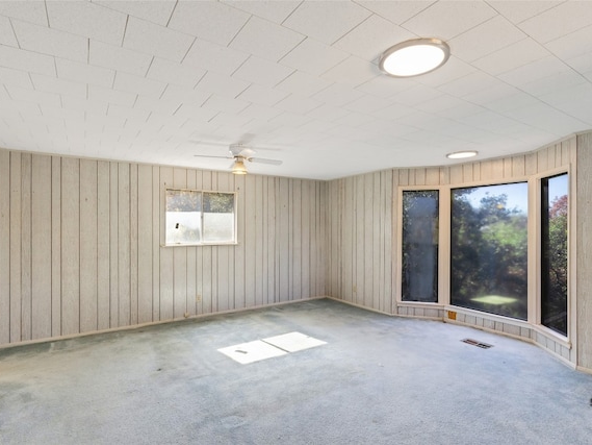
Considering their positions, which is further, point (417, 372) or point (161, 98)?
point (417, 372)

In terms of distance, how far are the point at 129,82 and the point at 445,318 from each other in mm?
5144

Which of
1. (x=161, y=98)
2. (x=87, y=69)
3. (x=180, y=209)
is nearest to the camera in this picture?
(x=87, y=69)

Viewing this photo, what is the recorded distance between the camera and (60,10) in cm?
142

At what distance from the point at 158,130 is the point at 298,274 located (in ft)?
13.6

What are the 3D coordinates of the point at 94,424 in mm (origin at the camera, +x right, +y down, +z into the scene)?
(-1492, 1491, 2436)

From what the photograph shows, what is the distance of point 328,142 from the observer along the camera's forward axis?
3.76m

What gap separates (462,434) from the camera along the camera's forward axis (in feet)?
7.69

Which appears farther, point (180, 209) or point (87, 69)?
point (180, 209)

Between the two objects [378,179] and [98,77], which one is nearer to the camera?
[98,77]

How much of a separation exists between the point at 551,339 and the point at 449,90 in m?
3.30

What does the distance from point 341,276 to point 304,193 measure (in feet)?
6.00

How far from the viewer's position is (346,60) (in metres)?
1.89

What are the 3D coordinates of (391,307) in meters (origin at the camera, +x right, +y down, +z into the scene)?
(1.59, 1.42, 5.55)

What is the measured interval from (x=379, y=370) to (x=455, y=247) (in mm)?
2628

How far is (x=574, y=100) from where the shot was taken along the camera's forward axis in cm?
249

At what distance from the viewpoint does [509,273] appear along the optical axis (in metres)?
4.55

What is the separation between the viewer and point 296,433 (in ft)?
7.68

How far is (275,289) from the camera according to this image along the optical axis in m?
6.36

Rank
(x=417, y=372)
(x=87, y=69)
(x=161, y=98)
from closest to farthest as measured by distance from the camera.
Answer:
(x=87, y=69), (x=161, y=98), (x=417, y=372)

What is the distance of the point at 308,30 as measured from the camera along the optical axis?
159cm

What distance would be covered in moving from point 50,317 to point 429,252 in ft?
18.1

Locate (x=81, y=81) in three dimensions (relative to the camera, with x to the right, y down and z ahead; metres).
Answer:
(-1.39, -0.91, 2.13)
